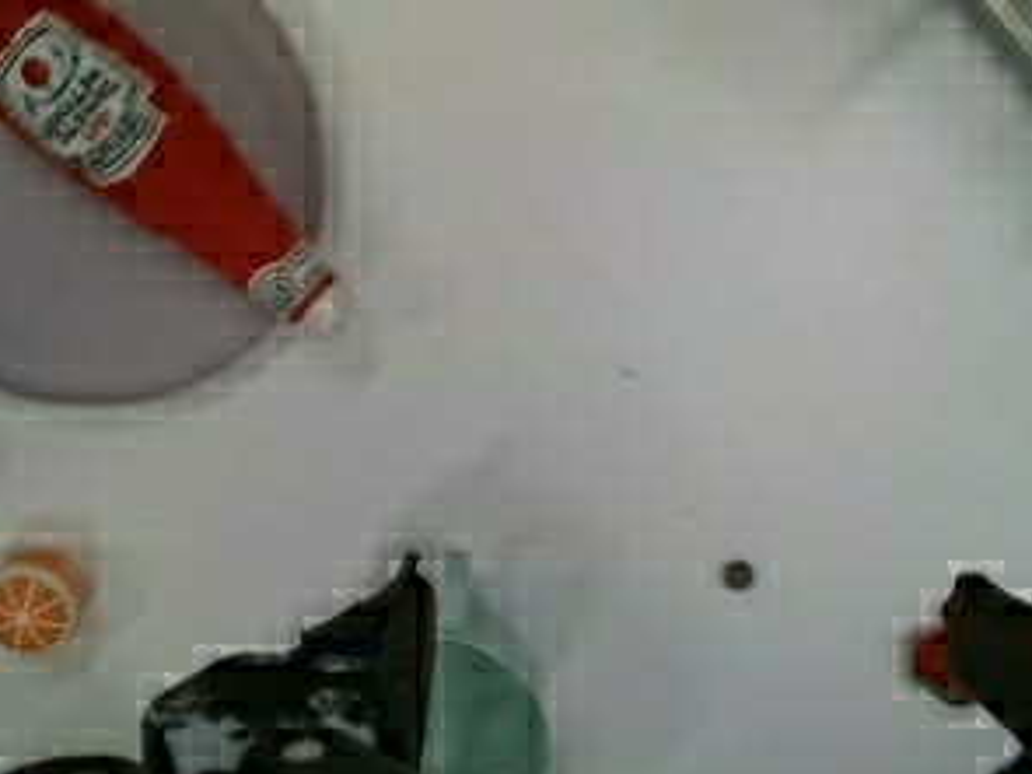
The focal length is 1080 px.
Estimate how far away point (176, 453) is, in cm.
53.6
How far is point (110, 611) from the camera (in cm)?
53.2
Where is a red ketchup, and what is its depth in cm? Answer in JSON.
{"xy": [64, 71], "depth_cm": 46.1}
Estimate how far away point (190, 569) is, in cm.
53.3
